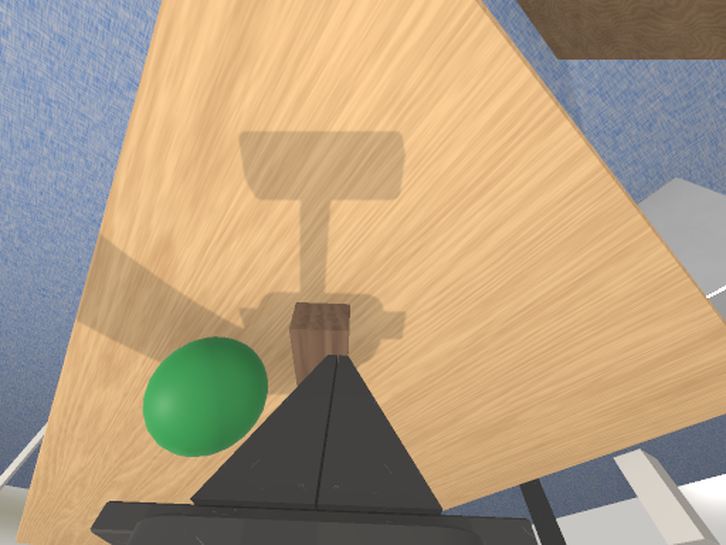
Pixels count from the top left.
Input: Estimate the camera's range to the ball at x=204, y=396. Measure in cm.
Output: ~16 cm
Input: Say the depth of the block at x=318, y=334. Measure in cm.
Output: ~17 cm
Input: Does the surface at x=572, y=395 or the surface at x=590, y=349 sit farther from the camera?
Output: The surface at x=572, y=395
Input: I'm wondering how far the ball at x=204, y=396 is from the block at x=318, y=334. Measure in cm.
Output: ~7 cm
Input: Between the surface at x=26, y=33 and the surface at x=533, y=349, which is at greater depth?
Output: The surface at x=26, y=33
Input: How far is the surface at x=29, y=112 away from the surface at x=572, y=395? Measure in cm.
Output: ~153 cm
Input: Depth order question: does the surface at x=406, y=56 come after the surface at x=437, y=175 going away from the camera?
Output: No
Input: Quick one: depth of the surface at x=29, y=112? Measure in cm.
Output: ~91 cm
